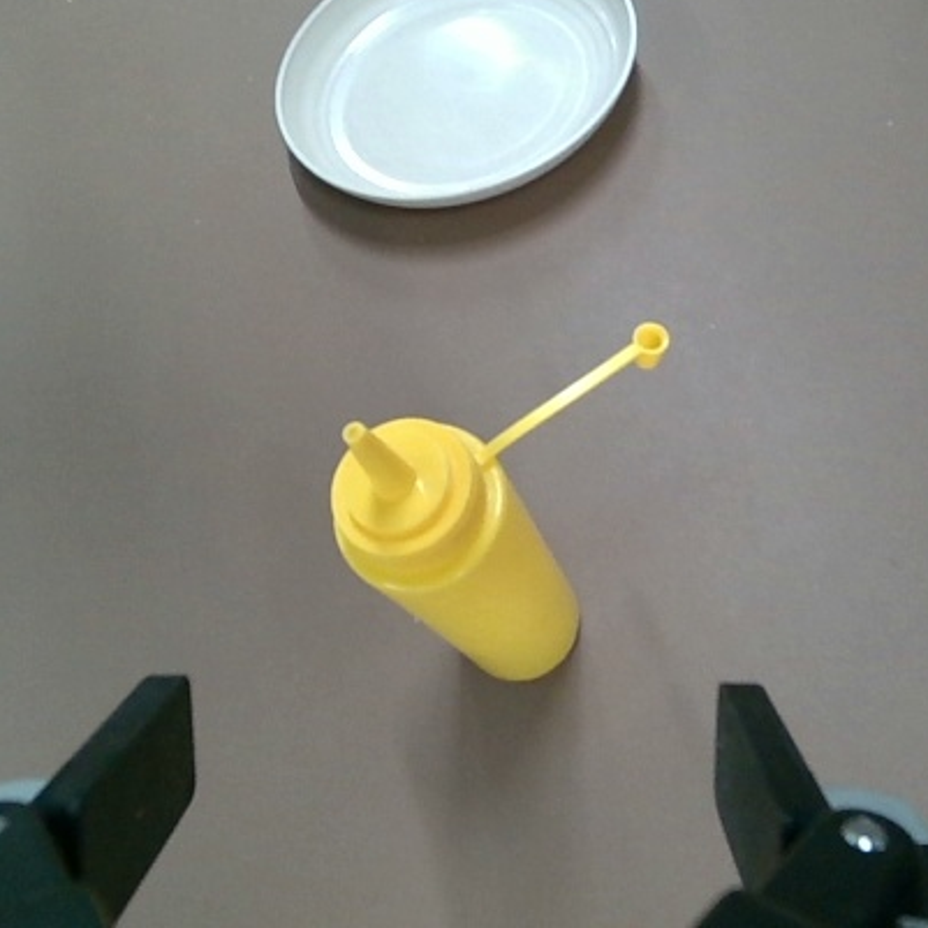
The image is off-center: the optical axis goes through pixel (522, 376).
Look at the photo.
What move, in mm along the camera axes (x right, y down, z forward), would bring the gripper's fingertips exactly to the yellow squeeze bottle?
(-10, -23, 56)
